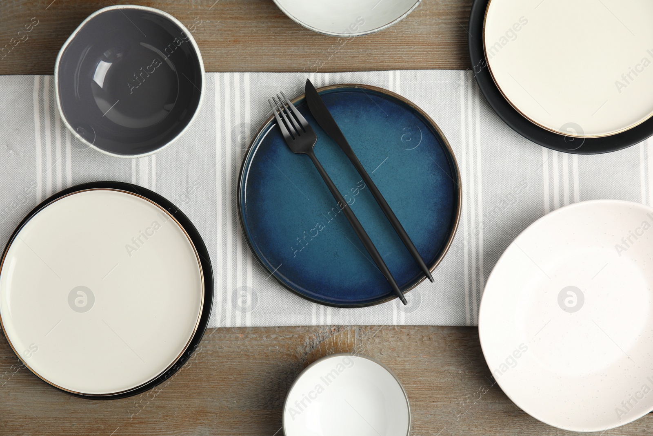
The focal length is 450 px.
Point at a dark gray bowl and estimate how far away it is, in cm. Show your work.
Location: (129, 79)
Endpoints: (89, 145), (169, 14)
Apparent span = √((169 - 89)² + (145 - 14)²) = 153 px
Physical span ≈ 13.5 cm
Distance from the camera = focal length · physical span / apparent span = 450 · 13.5 / 153 = 39.7 cm
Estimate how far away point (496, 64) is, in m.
0.398
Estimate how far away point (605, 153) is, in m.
0.407
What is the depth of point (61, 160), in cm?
41.4
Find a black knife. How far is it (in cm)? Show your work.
Location: (349, 151)
Endpoints: (305, 87), (433, 281)
Apparent span = √((433 - 305)² + (281 - 87)²) = 232 px
Physical span ≈ 20.8 cm
Distance from the camera = focal length · physical span / apparent span = 450 · 20.8 / 232 = 40.3 cm
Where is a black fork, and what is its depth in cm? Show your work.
Location: (305, 145)
Endpoints: (274, 98), (405, 304)
Apparent span = √((405 - 274)² + (304 - 98)²) = 244 px
Physical span ≈ 22.0 cm
Distance from the camera = focal length · physical span / apparent span = 450 · 22.0 / 244 = 40.6 cm
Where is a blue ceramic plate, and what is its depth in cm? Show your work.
Location: (315, 214)
Endpoints: (258, 258), (446, 140)
Apparent span = √((446 - 258)² + (258 - 140)²) = 222 px
Physical span ≈ 20.3 cm
Distance from the camera = focal length · physical span / apparent span = 450 · 20.3 / 222 = 41.1 cm
